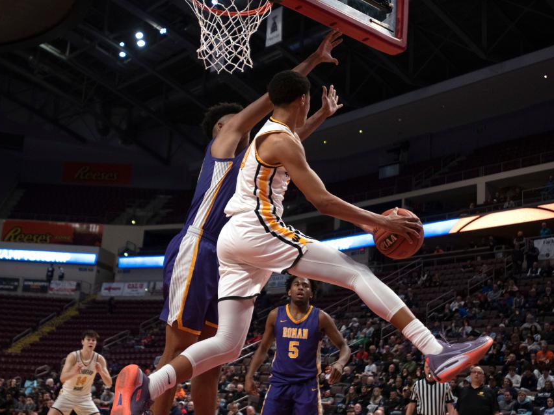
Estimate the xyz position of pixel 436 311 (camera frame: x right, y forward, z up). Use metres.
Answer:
(4.64, 19.68, -3.02)

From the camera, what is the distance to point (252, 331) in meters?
22.8

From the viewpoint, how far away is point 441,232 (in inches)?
1006

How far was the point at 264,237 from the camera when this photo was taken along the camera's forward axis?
12.9 ft

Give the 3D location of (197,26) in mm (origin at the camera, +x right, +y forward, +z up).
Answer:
(-2974, 25237, 6773)

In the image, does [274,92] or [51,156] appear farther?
[51,156]

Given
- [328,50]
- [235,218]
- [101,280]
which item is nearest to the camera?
[235,218]

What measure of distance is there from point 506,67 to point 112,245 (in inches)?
857

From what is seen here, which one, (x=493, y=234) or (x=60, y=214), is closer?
(x=493, y=234)

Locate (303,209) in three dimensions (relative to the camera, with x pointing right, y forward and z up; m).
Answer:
(1.27, 31.83, -0.09)

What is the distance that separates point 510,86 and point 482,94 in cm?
114

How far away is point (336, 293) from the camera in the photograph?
2579cm

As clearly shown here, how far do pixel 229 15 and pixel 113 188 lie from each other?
3141 cm

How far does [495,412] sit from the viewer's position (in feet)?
28.6

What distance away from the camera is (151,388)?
3712mm

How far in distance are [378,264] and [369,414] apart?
1644 cm

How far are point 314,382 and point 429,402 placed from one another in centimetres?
358

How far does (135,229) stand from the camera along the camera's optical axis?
35936 mm

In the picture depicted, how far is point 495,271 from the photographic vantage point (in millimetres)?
20670

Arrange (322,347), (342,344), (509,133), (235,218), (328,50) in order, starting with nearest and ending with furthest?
(235,218) < (328,50) < (342,344) < (322,347) < (509,133)

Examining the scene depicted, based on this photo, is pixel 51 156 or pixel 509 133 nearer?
pixel 509 133

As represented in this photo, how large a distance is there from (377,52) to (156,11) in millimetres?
8520

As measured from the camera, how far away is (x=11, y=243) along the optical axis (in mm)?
34285
